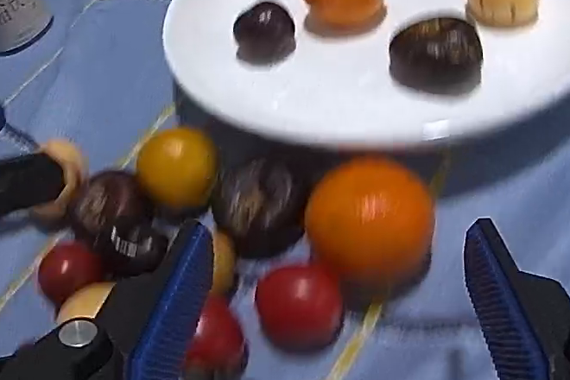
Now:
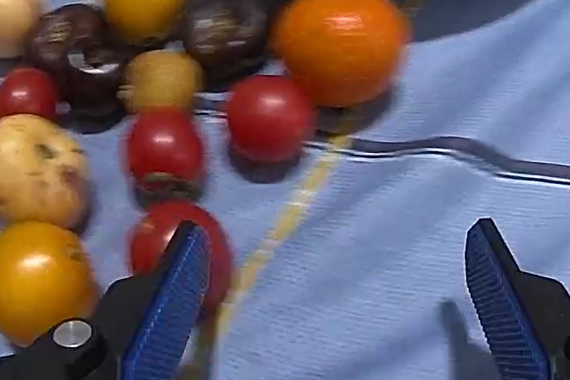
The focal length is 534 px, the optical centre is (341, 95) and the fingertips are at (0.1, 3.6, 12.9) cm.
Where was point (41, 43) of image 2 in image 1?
[81, 212]
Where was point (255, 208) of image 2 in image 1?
out of view
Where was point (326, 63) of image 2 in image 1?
[349, 252]
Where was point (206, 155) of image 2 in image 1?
[240, 342]
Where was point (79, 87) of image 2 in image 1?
[119, 267]
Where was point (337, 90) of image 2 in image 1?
[364, 272]
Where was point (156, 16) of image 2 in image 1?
[189, 190]
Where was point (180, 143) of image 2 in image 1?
[215, 328]
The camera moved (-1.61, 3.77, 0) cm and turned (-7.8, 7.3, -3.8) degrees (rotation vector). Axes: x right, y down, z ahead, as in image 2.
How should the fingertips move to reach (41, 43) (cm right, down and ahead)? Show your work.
Match in image 1: (81, 212)
Lens distortion: too large to triangulate
Estimated depth ≈ 20.5 cm
Right of the camera ≈ -13.0 cm
Down from the camera ≈ -2.3 cm
From the fingertips = (right, down, depth) - fingertips = (-13.0, -2.3, 20.5) - (0.1, 3.6, 12.9) = (-13.1, -5.9, 7.6) cm
Would closing now pinch that exact spot? no
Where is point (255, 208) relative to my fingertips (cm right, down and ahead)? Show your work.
Match in image 1: out of view, so can't triangulate
Estimated depth ≈ 16.9 cm
Right of the camera = (x - centre x) * depth / focal length = (255 - 341) * 16.9 / 534 = -2.7 cm
Down from the camera = (y - centre y) * depth / focal length = (208 - 95) * 16.9 / 534 = 3.6 cm
From the fingertips = (right, down, depth) - fingertips = (-2.7, 3.6, 16.9) - (0.1, 3.6, 12.9) = (-2.8, 0.0, 4.0) cm
Would closing now pinch that exact spot? no
